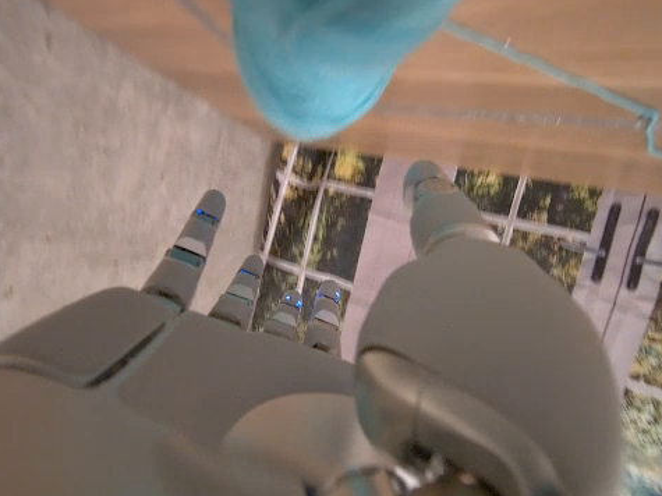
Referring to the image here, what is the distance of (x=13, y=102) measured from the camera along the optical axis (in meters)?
0.358

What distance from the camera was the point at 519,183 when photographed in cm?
60.4

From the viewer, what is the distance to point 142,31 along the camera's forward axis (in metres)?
0.382

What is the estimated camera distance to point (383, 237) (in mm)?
694

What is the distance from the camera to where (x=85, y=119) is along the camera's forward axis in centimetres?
43.2

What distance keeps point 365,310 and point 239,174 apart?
42.5 cm

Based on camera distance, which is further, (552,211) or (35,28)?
(552,211)

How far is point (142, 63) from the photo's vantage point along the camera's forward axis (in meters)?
0.489

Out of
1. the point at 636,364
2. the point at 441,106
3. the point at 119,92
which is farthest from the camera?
the point at 636,364

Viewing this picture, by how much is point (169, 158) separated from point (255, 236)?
1.007ft

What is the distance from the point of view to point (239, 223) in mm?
786

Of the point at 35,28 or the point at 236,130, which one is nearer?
the point at 35,28

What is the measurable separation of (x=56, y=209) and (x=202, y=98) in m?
0.309

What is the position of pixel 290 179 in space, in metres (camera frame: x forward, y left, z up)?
(0.788, 0.105, 0.161)

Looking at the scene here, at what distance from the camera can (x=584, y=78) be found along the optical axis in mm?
286

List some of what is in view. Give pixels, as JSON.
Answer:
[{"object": "teal yarn ball", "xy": [315, 53]}]

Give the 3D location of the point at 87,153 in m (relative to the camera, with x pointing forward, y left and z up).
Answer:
(0.443, 0.362, 0.129)

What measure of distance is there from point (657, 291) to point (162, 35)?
2.634 feet
